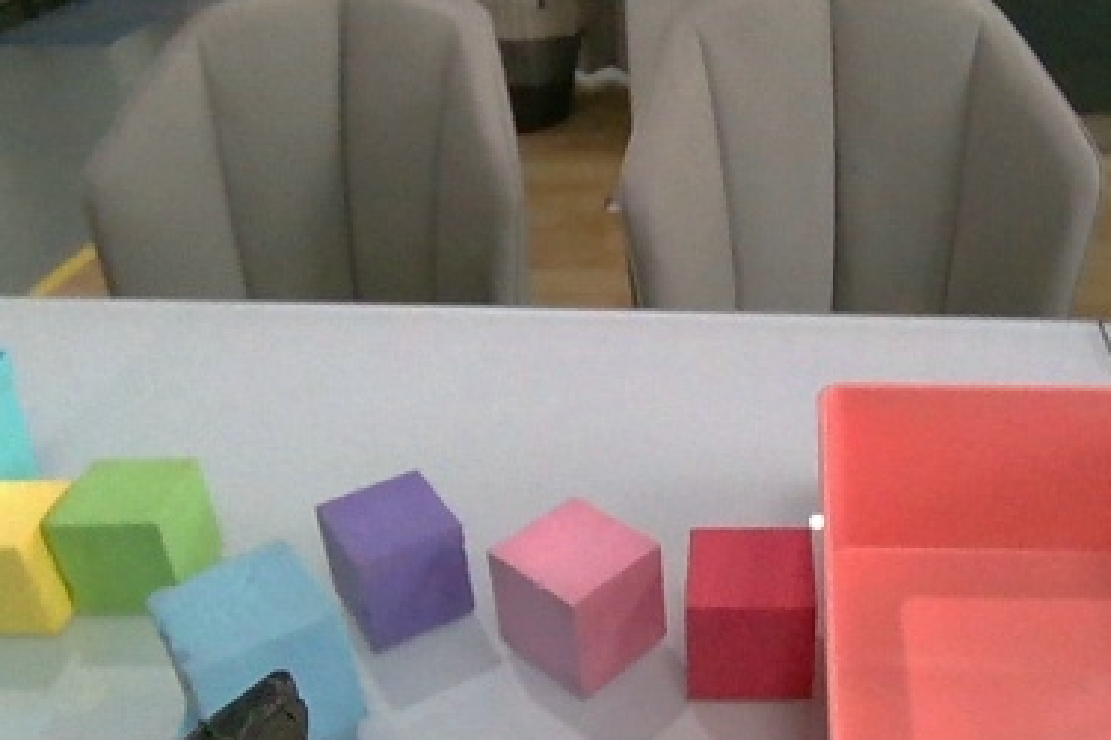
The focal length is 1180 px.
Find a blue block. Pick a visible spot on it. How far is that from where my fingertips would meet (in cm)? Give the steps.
Where the fingertips would meet: pixel (790, 725), depth ≈ 10.0 cm
Blue block: pixel (244, 623), depth ≈ 48.6 cm
Ahead = object depth - fingertip depth = 48.6 - 10.0 = 38.6 cm
Right of the fingertips ≈ -19.5 cm
Down from the fingertips ≈ 4.5 cm
Straight-line distance = √(ahead² + right² + down²) = √(38.6² + (-19.5)² + 4.5²) = 43.5 cm
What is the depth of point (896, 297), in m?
1.163
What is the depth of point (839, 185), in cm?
112.4
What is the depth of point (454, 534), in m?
0.590
